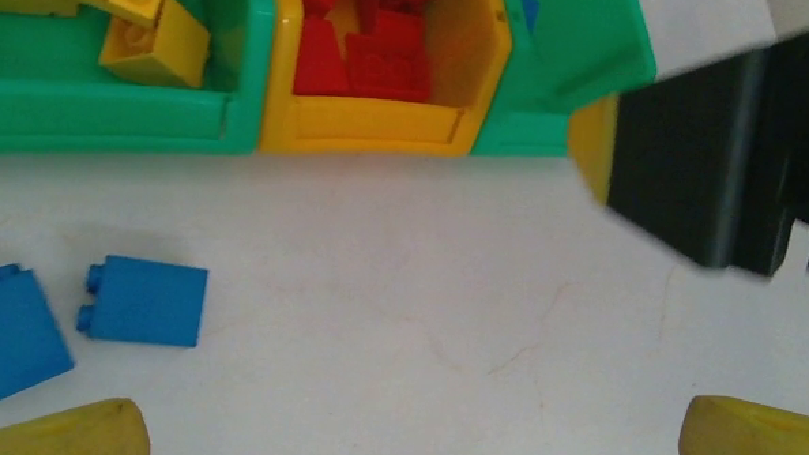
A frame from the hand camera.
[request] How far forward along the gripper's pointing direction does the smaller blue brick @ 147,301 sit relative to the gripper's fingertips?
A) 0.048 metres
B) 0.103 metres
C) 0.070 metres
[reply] B
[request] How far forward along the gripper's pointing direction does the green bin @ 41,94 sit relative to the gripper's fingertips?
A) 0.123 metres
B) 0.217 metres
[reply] A
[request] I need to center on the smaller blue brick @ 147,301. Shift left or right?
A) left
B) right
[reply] A
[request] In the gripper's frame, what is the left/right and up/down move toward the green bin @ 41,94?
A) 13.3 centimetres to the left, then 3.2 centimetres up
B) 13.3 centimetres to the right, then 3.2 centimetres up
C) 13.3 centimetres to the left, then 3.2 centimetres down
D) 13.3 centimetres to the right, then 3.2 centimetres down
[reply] A
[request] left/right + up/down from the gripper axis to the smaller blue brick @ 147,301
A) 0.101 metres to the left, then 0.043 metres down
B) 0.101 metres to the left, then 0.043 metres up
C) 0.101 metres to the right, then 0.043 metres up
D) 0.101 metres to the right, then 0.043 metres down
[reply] A
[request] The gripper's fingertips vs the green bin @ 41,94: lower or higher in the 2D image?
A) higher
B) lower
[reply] B
